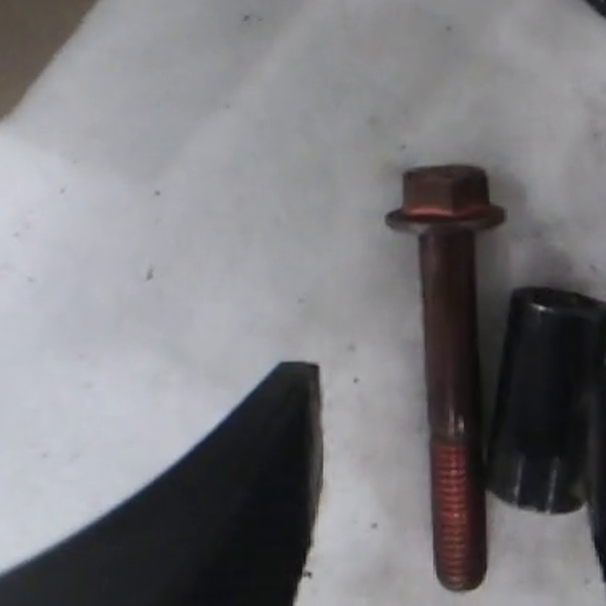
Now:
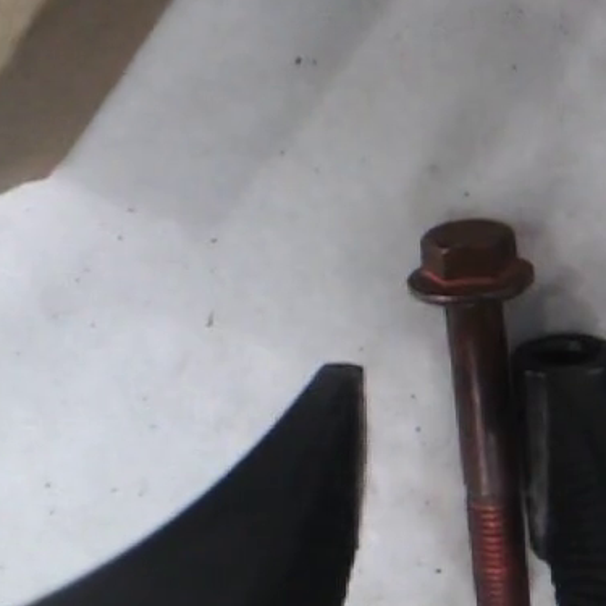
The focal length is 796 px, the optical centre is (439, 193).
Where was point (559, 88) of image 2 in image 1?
[491, 46]
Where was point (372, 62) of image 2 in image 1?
[316, 20]
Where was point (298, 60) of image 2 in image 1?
[245, 18]
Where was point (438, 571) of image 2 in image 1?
[374, 525]
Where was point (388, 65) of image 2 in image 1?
[331, 23]
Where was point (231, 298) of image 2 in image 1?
[174, 250]
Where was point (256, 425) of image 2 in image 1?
[195, 380]
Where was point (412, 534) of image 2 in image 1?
[351, 487]
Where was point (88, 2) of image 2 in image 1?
out of view
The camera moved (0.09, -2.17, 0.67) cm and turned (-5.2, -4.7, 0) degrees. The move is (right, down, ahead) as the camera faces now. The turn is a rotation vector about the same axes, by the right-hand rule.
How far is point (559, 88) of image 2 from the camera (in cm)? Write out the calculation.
In image 1: (491, 46)
Lens distortion: small
Corrected for the turn = (491, 46) rotated by (5.2, 4.7, 0) degrees = (559, -32)
Disparity in y = -32 - 88 = -120 px
Pixels from centre = -32 - 193 = -225 px
Depth = (focal length * move down - pixels from centre * move ahead) / disparity = (796 * (-2.17) - (-225) * 0.67) / (-120) = (-1727.32 - (-150.75)) / (-120) = -1576.57 / (-120) = 13.1 cm
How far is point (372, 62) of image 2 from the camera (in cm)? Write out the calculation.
In image 1: (316, 20)
Lens distortion: small
Corrected for the turn = (316, 20) rotated by (5.2, 4.7, 0) degrees = (380, -55)
Disparity in y = -55 - 62 = -117 px
Pixels from centre = -55 - 193 = -248 px
Depth = (focal length * move down - pixels from centre * move ahead) / disparity = (796 * (-2.17) - (-248) * 0.67) / (-117) = (-1727.32 - (-166.16)) / (-117) = -1561.16 / (-117) = 13.3 cm
